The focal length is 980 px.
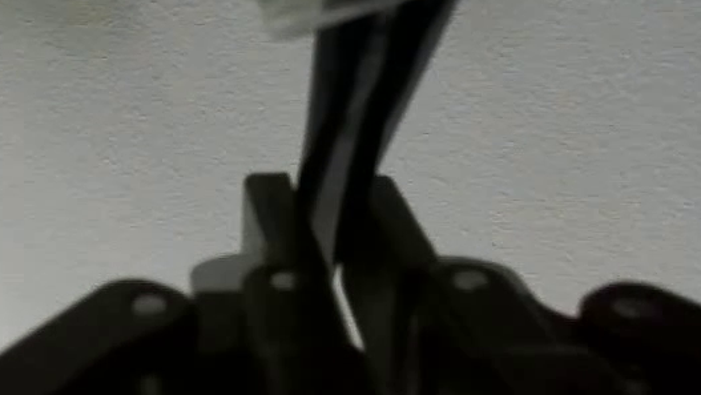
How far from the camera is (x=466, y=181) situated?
0.62m

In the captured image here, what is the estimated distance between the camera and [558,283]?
634mm

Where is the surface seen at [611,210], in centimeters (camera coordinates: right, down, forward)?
(15.1, 0.7, 62.6)

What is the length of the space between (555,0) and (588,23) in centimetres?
2.3

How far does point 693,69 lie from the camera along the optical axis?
24.05 inches

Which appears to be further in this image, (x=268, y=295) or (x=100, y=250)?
(x=100, y=250)

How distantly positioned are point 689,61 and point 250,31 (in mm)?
254

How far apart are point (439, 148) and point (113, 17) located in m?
0.22

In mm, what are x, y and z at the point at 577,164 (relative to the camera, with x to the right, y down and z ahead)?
(132, -21, 621)

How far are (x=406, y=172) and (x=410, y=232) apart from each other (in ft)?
1.56

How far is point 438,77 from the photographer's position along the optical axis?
24.18 inches

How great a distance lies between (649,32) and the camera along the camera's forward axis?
0.61 meters

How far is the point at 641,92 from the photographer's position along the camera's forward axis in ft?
2.01

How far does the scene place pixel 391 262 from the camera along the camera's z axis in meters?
0.14

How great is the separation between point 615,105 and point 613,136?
0.059ft

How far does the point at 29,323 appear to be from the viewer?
0.64m

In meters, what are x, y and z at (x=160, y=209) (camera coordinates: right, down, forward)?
(-0.123, 0.008, 0.627)

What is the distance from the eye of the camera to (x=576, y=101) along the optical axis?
24.20 inches

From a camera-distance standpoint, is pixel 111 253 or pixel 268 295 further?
pixel 111 253
